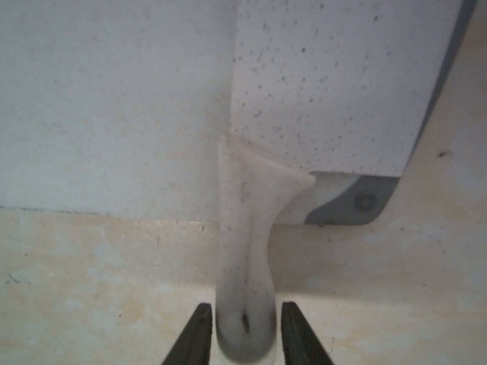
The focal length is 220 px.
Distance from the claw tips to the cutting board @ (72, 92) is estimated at 10.2 cm.
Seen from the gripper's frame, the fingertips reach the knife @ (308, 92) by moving 1.9 cm right, 7.9 cm up and 1.2 cm forward.
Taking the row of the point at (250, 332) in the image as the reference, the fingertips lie above it.
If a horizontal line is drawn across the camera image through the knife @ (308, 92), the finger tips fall below it.
